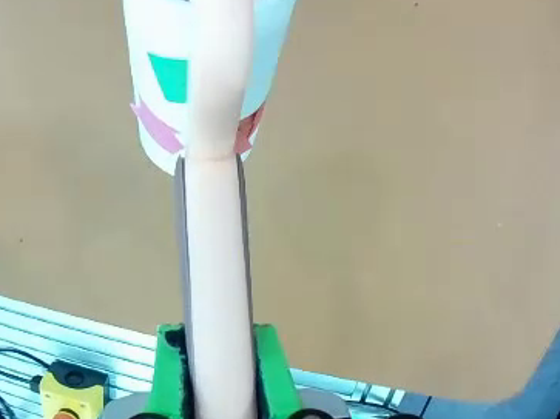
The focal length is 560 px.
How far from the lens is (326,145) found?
39.9 cm

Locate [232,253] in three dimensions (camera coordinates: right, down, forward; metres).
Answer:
(-0.012, 0.011, 0.143)

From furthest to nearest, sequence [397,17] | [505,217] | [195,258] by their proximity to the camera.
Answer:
1. [505,217]
2. [397,17]
3. [195,258]

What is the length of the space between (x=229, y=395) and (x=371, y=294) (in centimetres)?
33.7

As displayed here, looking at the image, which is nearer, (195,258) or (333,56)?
(195,258)

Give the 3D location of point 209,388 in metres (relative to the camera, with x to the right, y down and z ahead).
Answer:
(-0.017, 0.043, 0.128)

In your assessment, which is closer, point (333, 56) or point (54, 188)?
point (333, 56)

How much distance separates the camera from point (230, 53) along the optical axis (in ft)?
0.398

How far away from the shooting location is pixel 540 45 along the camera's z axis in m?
0.342

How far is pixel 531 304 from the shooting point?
0.442 m

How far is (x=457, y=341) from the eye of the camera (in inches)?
18.28

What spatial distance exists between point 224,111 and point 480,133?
28.8 cm

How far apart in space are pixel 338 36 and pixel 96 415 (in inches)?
21.76

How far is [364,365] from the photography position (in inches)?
19.25

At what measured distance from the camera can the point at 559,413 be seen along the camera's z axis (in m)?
1.613

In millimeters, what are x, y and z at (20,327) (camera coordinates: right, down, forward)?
(-338, 154, 666)

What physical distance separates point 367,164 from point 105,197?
21.2cm

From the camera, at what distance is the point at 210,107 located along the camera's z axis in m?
0.135

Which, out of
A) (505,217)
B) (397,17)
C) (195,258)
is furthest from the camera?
(505,217)

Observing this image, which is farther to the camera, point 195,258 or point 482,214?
point 482,214

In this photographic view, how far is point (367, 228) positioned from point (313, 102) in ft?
0.350

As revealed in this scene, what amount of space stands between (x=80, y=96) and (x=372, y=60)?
0.218 meters

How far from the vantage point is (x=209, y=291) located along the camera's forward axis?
5.44 inches
